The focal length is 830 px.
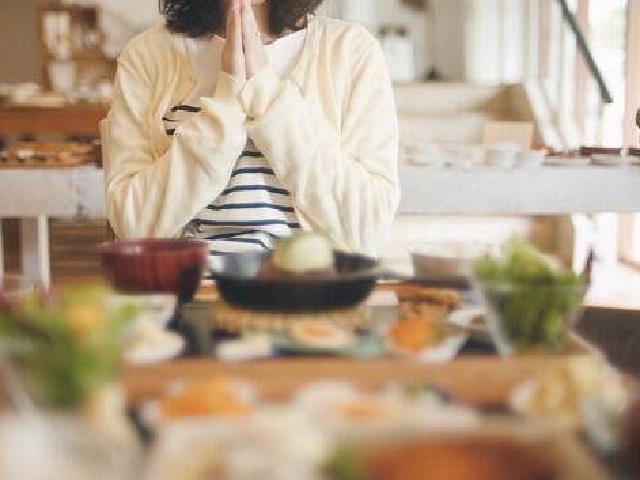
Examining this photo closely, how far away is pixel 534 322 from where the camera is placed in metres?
0.82

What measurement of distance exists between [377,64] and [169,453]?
119cm

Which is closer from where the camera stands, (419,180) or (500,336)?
(500,336)

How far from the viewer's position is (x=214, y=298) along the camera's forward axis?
1.13 metres

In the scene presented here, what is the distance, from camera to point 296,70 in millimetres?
1574

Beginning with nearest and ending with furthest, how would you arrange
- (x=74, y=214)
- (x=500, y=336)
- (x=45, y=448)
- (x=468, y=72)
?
(x=45, y=448)
(x=500, y=336)
(x=74, y=214)
(x=468, y=72)

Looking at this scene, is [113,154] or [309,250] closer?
[309,250]

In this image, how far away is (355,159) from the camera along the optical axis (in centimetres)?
152

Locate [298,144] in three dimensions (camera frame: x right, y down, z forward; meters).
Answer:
(-0.04, -0.16, 1.39)

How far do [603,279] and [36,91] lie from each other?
3557 mm

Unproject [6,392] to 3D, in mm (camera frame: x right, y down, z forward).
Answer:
(-226, 109, 590)

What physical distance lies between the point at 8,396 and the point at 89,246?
14.5 feet

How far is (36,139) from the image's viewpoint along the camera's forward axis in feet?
18.0

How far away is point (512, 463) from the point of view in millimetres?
516

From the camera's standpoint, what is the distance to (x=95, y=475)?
17.5 inches

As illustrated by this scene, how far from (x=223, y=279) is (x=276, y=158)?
49 centimetres

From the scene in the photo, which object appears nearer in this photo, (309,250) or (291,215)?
(309,250)

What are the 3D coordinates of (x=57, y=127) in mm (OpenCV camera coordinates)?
(-1620, -697, 5089)

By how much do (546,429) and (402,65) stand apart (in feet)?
22.1

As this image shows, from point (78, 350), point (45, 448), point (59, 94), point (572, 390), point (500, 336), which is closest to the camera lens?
point (45, 448)

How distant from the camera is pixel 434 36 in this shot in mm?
7314

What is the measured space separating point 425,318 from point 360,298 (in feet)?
0.27

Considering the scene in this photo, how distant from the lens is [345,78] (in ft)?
5.17
